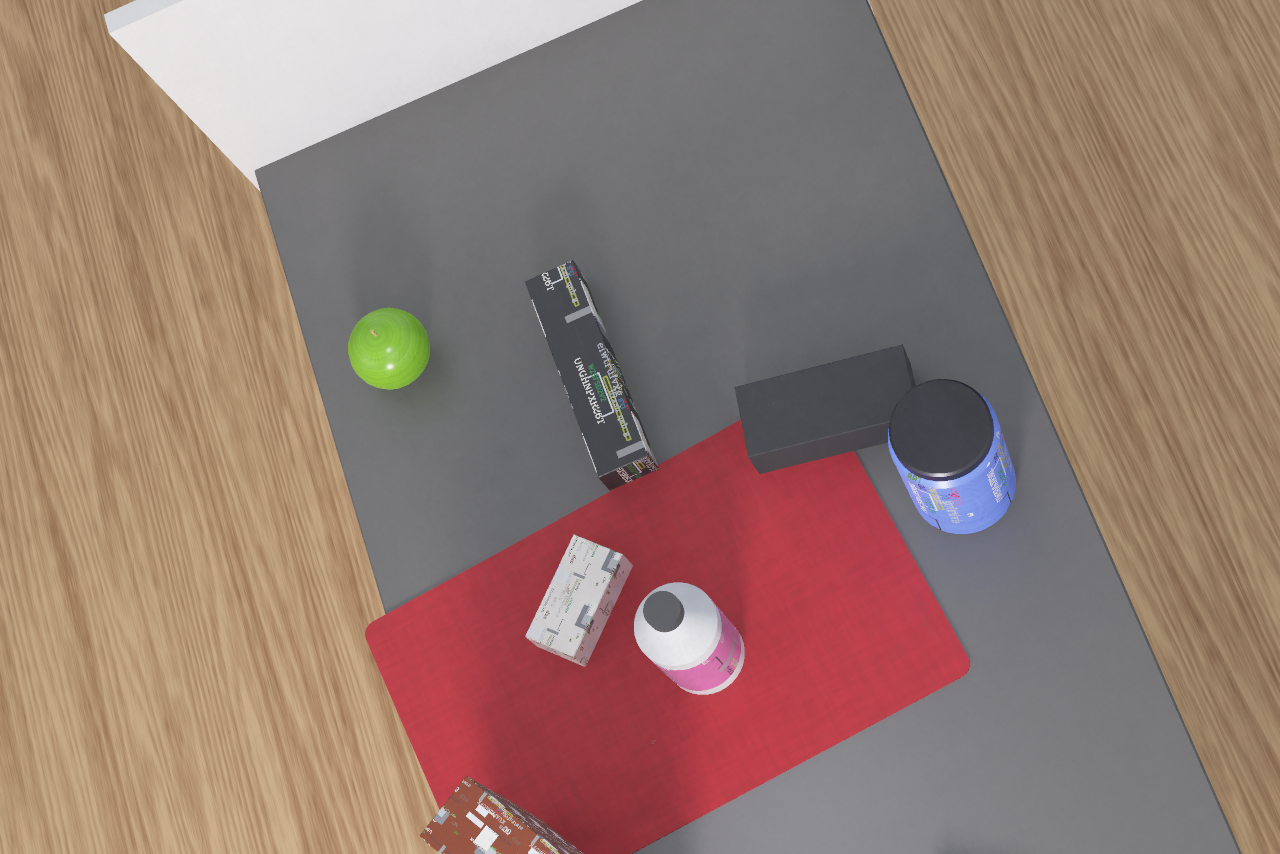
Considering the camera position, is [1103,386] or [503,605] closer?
[503,605]

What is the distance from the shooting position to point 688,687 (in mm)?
1894

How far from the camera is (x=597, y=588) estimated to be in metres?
1.929

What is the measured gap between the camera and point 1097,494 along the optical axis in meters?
2.798

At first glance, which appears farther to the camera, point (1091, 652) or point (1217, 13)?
point (1217, 13)

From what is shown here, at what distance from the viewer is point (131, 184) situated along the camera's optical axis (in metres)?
3.304

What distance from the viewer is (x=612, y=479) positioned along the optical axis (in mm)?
1975

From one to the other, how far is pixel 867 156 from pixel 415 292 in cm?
42.8

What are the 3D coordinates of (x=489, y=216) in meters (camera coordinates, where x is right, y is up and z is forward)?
(-0.138, 0.193, 2.117)

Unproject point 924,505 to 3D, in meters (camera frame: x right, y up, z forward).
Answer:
(0.228, -0.063, 1.853)

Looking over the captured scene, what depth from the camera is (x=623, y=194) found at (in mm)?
2089

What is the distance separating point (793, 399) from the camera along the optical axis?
1929 mm

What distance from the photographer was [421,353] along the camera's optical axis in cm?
204.1

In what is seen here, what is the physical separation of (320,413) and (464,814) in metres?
1.445

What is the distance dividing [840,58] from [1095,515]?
914 mm

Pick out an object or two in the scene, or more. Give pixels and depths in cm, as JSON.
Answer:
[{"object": "bottle", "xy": [689, 638], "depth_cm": 180.8}]

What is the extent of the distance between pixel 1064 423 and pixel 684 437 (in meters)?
0.970

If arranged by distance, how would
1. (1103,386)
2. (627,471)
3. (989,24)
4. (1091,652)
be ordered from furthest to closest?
1. (989,24)
2. (1103,386)
3. (627,471)
4. (1091,652)
